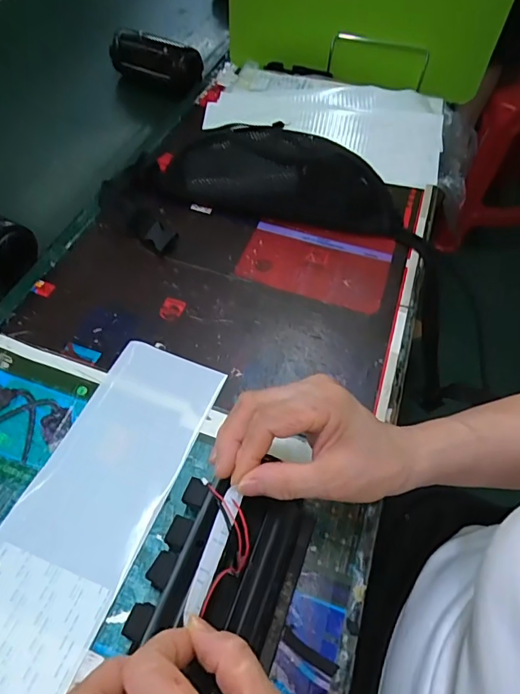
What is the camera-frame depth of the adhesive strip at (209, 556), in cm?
27.7
